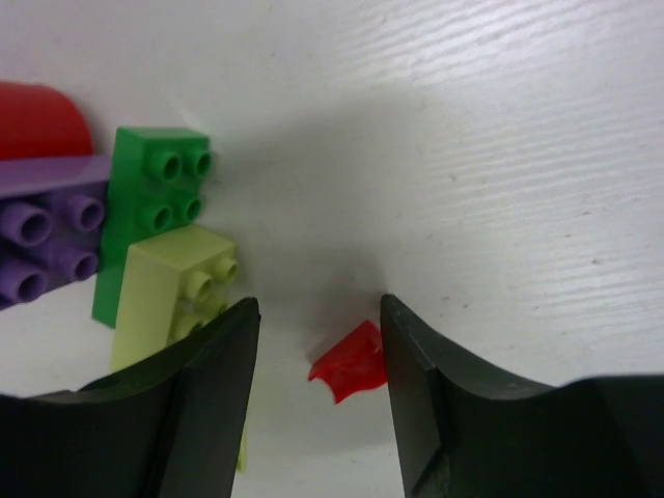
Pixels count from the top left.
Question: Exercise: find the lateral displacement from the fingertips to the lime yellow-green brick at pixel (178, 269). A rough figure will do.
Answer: left 39 mm

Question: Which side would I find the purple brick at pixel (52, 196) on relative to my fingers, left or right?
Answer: left

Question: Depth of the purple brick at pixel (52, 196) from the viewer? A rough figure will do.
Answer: about 100 mm

